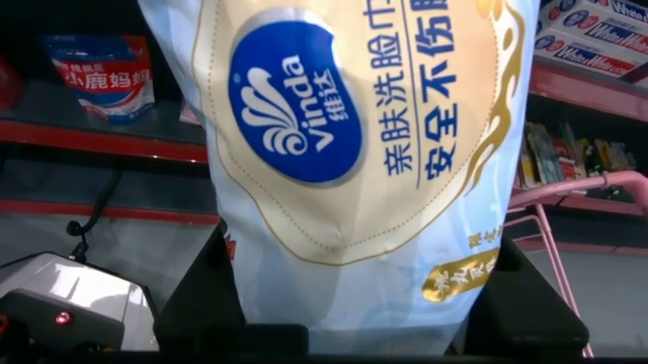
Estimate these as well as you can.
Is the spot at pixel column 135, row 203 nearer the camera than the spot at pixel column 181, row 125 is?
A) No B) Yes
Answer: A)
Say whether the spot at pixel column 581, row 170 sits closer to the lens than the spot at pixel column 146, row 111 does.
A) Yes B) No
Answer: B)
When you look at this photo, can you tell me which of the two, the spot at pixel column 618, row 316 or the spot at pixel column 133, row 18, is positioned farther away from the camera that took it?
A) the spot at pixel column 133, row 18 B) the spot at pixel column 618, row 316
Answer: B)
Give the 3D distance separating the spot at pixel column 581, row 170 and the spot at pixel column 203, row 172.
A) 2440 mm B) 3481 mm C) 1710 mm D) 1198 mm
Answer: D)
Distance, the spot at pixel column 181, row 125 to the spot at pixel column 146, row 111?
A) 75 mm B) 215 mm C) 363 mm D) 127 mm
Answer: A)
